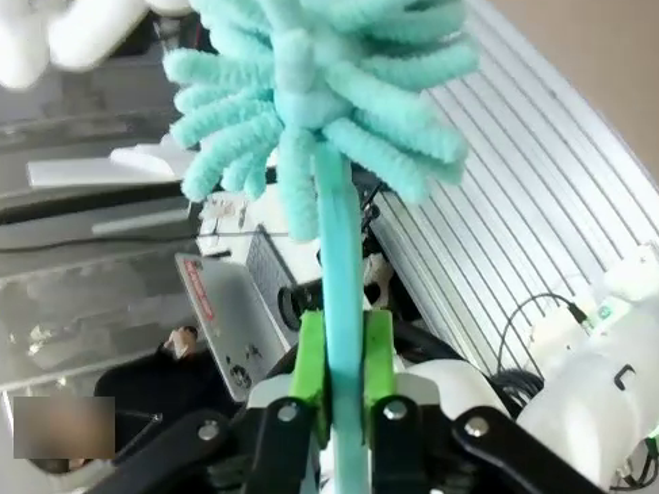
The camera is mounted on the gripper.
### Is point 589,265 nearer the camera than point 360,146, or is it the reverse?
point 360,146

### Is point 171,270 nearer the camera than point 495,126, or is it the reverse?
point 495,126

### Is point 115,221 nearer the camera than point 590,184, or is it the reverse?
point 590,184

### distance camera point 376,270
Use centimeters.
88.1 cm

### dist point 376,270 to point 495,126 (centimeters)?
34.9 cm

